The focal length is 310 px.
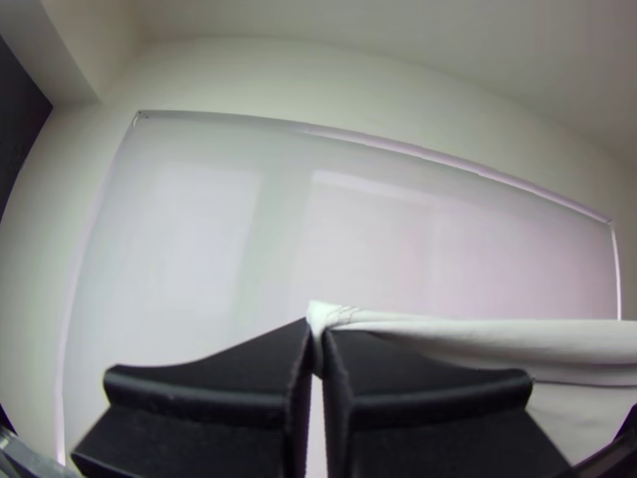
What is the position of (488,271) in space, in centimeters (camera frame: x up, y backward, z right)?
(-8.2, -70.1, 43.9)

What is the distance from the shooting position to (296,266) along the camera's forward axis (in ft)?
2.256

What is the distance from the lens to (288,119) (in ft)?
2.587

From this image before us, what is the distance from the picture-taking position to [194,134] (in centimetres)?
78.4

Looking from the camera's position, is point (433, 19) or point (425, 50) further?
point (425, 50)

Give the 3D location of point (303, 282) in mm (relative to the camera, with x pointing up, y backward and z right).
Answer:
(-98, -678, -32)

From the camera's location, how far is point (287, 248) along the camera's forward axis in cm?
69.9

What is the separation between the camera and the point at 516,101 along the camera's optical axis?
873 millimetres

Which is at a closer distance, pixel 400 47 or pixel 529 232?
pixel 529 232

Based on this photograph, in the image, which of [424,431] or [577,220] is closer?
[424,431]

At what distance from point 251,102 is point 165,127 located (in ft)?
0.888

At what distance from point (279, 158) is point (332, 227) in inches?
9.04

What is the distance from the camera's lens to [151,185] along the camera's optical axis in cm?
73.6

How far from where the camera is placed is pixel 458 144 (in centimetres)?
79.1

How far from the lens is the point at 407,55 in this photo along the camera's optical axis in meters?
0.861

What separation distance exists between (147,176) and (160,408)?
86.2cm

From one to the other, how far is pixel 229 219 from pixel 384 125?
484 millimetres
